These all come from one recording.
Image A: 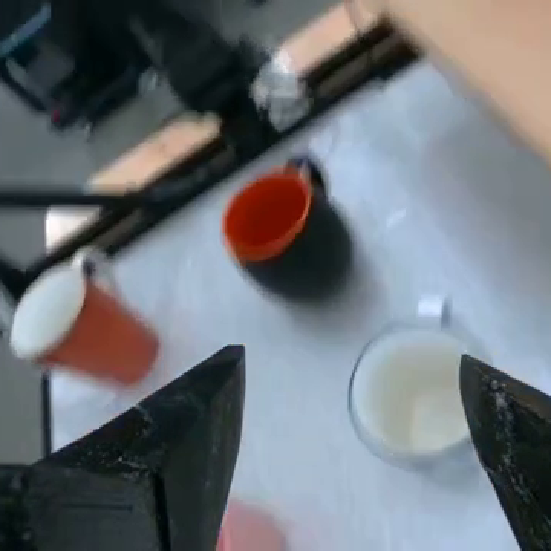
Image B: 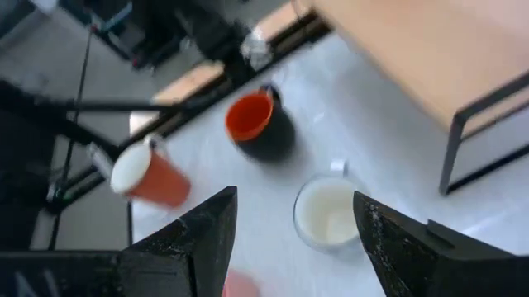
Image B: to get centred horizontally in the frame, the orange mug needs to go right.
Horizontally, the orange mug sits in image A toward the left.
